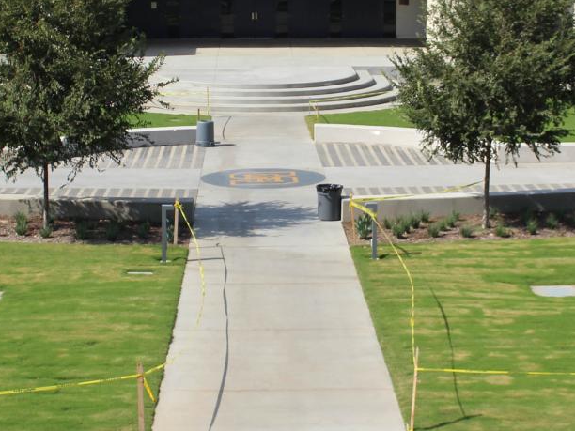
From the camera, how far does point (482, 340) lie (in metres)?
19.4

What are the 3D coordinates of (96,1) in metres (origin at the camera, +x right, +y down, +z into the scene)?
(-3.67, -4.11, 25.11)

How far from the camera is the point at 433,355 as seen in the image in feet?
61.4

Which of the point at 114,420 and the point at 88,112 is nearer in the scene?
the point at 114,420

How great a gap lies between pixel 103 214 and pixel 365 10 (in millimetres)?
27976

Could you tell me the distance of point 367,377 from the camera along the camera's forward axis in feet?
58.7

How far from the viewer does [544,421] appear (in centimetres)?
1632

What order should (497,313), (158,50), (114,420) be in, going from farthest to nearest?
(158,50), (497,313), (114,420)

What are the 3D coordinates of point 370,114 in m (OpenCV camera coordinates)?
(2.46, -3.00, 38.58)

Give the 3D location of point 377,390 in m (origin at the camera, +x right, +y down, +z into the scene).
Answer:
(1.20, 2.33, 17.43)

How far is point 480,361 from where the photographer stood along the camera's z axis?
18.5 meters

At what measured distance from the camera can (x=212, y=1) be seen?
52117mm

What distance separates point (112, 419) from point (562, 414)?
223 inches

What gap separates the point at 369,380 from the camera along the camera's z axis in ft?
58.4

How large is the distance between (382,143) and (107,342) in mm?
16512

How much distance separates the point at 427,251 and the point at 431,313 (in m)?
4.09

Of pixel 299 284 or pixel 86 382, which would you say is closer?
pixel 86 382

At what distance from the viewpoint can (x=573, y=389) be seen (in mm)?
17433

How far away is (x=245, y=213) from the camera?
27.0 meters

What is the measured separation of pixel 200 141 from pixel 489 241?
10.8m

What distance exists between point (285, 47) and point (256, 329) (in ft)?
103

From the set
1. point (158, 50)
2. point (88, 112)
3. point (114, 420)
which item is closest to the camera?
point (114, 420)

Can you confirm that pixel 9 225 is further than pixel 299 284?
Yes
